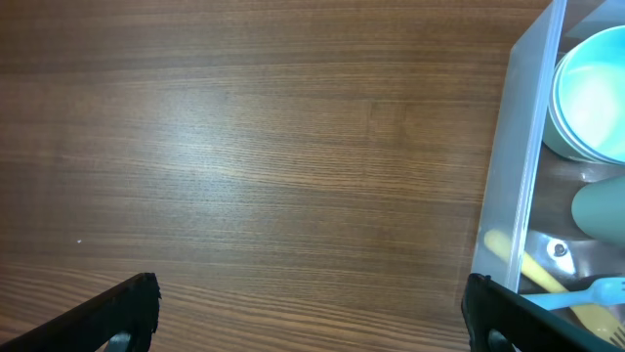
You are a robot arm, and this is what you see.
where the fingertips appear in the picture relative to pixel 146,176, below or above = below
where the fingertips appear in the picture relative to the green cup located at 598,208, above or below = below
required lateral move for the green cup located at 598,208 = right
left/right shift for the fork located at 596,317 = right: 27 centimeters
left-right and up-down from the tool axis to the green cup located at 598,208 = right: 25 centimeters, then down: 8 centimeters
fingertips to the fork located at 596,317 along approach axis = 14 centimeters
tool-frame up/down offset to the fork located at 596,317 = down: 18 centimeters
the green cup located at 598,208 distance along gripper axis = 17 centimeters
